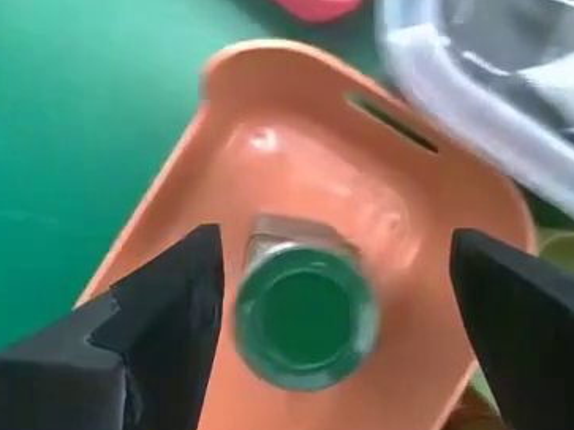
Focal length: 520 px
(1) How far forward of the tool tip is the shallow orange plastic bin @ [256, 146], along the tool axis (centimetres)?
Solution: 15.2 cm
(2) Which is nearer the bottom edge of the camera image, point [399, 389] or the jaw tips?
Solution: point [399, 389]
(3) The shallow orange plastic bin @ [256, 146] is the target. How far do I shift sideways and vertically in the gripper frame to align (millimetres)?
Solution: left by 29 mm; down by 30 mm
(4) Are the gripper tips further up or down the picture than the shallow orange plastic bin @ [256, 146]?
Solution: down
